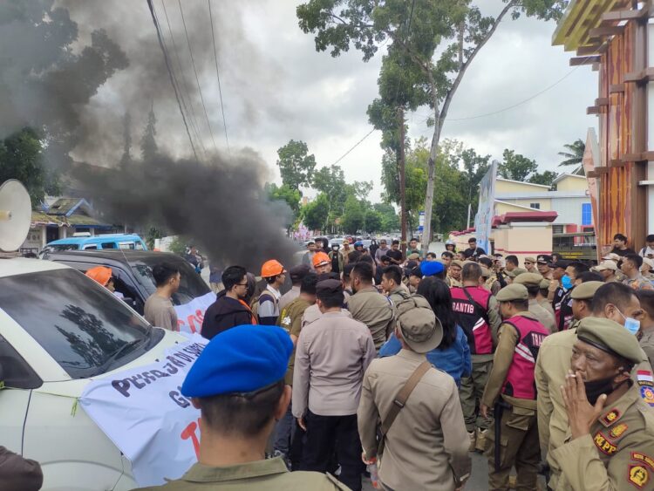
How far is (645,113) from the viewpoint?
8727 millimetres

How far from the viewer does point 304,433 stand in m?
3.80

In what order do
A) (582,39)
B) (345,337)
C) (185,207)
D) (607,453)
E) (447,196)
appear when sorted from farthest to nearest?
(447,196)
(185,207)
(582,39)
(345,337)
(607,453)

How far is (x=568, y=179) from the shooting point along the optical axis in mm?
38375

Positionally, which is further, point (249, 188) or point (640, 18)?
point (249, 188)

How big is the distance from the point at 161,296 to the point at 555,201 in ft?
112

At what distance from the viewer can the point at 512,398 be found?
135 inches

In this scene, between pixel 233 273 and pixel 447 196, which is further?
pixel 447 196

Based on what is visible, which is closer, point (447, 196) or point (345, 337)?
point (345, 337)

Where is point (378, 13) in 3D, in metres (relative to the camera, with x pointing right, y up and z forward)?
(1.66, 7.54, 15.14)

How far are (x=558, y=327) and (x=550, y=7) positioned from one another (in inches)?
501

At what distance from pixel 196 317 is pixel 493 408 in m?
3.56

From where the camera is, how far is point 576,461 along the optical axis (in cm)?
174

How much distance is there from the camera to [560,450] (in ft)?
5.89

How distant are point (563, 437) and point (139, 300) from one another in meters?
4.77

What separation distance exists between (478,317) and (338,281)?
1.53 m

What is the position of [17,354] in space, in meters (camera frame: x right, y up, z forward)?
(-1.48, -0.52, 2.22)

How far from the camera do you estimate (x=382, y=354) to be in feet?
10.7

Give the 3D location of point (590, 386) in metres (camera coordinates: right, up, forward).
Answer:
(1.07, -0.57, 1.89)

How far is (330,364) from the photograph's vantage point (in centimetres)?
334

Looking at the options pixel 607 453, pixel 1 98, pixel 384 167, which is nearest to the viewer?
pixel 607 453

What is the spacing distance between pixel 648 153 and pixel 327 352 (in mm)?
8194

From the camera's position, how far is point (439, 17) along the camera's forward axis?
49.8 feet
